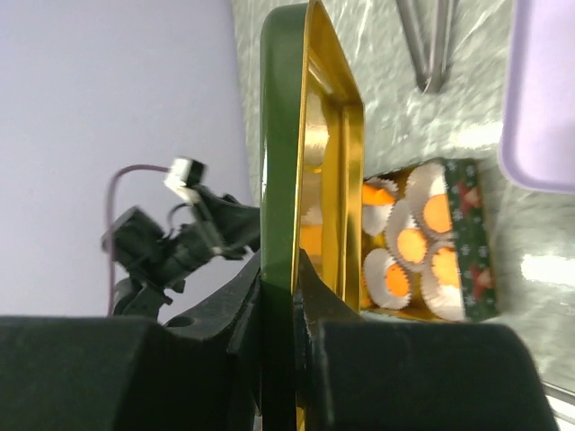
How far is the surface at (516, 329) from where the picture was taken? [inches] Format: JSON
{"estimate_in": 13.4}

Can you measure the surface at (411, 263) to the surface at (55, 106)? [inches] Format: JSON
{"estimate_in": 29.2}

Tell me how far into the scene the surface at (372, 197) sits, measured from the camera. [inches] Format: JSON
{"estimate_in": 18.0}

Tell me the distance from the camera to the surface at (411, 263). [inches] Format: JSON
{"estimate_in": 16.6}

camera-to-surface at (55, 106) minus camera-to-surface at (216, 410)? [inches] Format: JSON
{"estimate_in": 25.3}

The surface at (233, 351) and the surface at (84, 122): which is further from the camera? Format: JSON
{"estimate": "surface at (84, 122)"}

